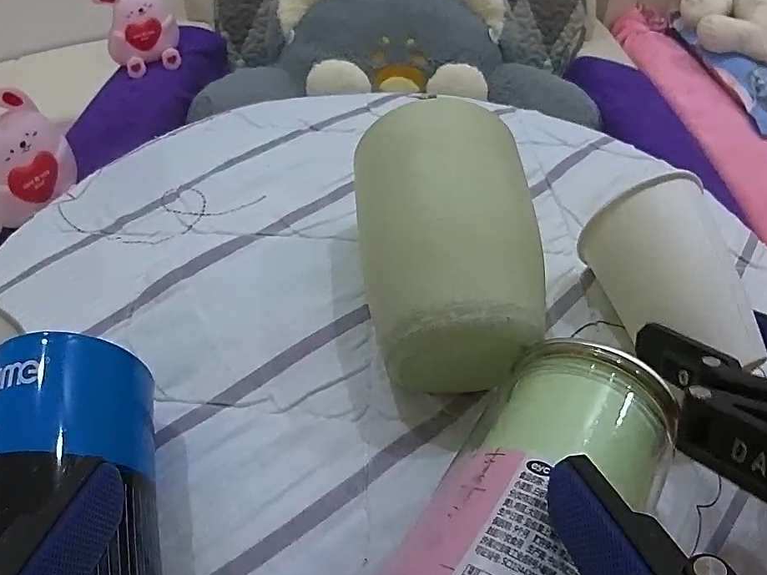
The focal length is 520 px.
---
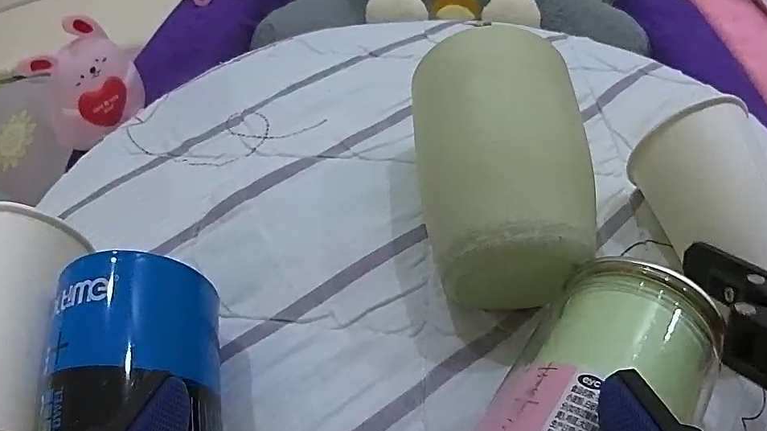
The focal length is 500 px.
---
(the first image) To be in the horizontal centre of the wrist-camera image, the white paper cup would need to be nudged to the left.
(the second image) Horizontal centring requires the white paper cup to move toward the left.
